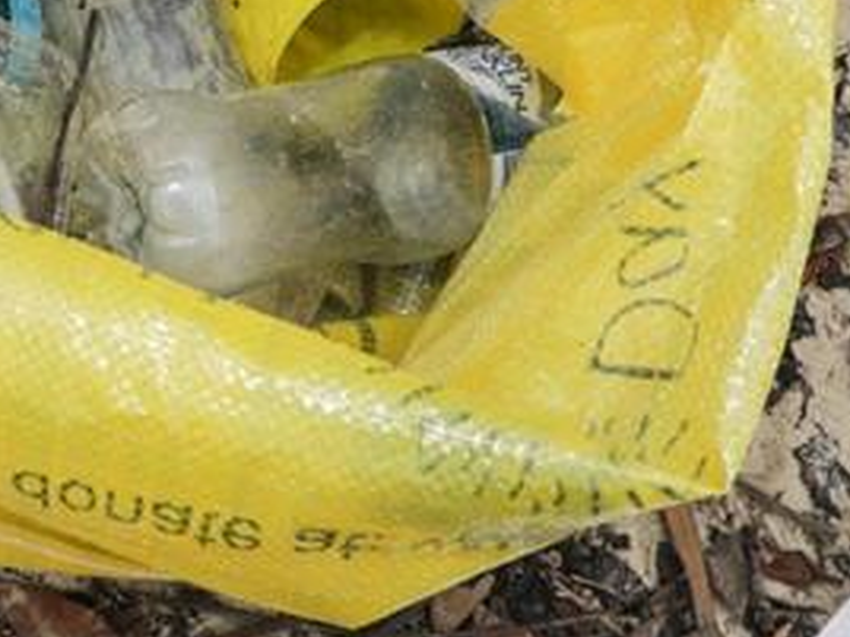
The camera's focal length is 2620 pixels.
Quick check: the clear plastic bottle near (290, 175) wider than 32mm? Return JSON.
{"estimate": true}
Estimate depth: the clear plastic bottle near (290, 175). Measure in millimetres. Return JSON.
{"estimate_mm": 1051}
